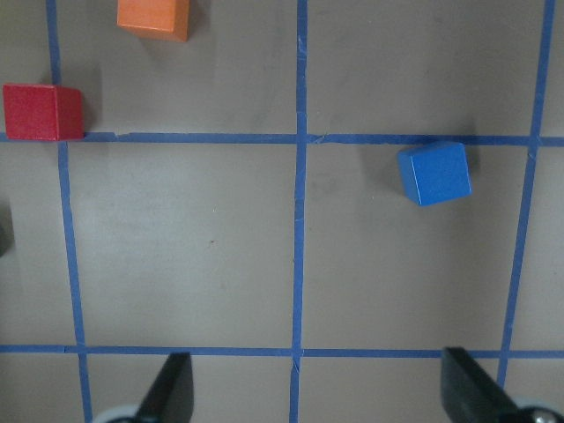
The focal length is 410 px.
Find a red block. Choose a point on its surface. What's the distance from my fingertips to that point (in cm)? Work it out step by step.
Where the fingertips would meet: pixel (313, 359), depth ~ 16.0 cm
Red block: pixel (40, 112), depth ~ 36.8 cm
Ahead = object depth - fingertip depth = 36.8 - 16.0 = 20.8 cm
Right of the fingertips ~ -23.1 cm
Down from the fingertips ~ -14.7 cm
Total distance = sqrt(ahead**2 + right**2 + down**2) = sqrt(20.8**2 + (-23.1)**2 + (-14.7)**2) = 34.4 cm
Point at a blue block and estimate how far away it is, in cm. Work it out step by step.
Pixel: (434, 169)
Opposite edges: (403, 180), (467, 165)
Apparent size = sqrt((467 - 403)**2 + (180 - 165)**2) = 66 px
Physical size ~ 6.1 cm
Distance = focal length * physical size / apparent size = 410 * 6.1 / 66 = 37.9 cm
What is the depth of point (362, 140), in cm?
42.0
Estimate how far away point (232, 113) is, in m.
0.41
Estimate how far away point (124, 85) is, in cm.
41.0
